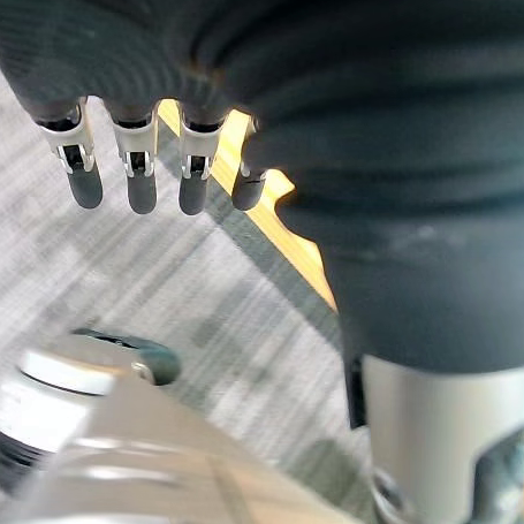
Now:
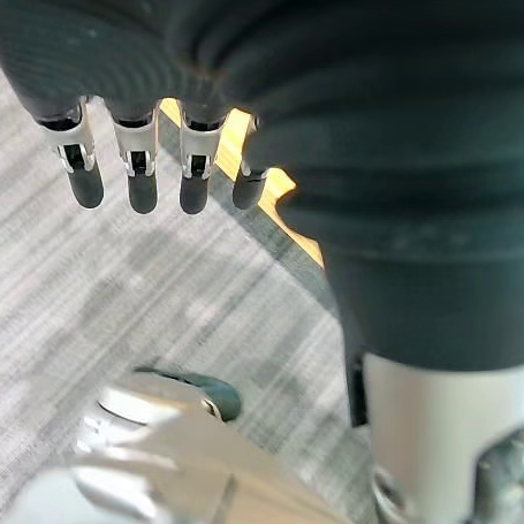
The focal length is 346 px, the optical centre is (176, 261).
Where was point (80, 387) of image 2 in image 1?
[14, 347]
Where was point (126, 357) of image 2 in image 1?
[63, 317]
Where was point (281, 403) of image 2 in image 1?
[219, 362]
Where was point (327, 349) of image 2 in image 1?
[265, 311]
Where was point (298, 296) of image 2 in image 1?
[241, 260]
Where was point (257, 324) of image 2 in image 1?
[199, 285]
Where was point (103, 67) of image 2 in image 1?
on the gripper
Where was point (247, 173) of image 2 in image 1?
on the gripper
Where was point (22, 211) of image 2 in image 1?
out of view
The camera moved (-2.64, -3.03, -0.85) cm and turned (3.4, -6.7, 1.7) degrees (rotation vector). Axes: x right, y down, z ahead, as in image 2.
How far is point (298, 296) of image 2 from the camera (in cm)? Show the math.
Same point in image 1: (241, 260)
Lens distortion: small
Without the rotation = (241, 260) rotated by (-3.4, 6.7, -1.7) degrees = (284, 278)
Shift in y = 278 - 296 = -18 px
Pixels from centre = 278 - 261 = 17 px
Depth = (focal length * move down - pixels from centre * move ahead) / shift = (346 * (-3.03) - 17 * (-0.85)) / (-18) = (-1048.38 - (-14.45)) / (-18) = -1033.93 / (-18) = 57.4 cm
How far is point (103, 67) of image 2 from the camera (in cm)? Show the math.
Same point in image 1: it moves with the camera, so can't triangulate
Depth ~ 7.5 cm
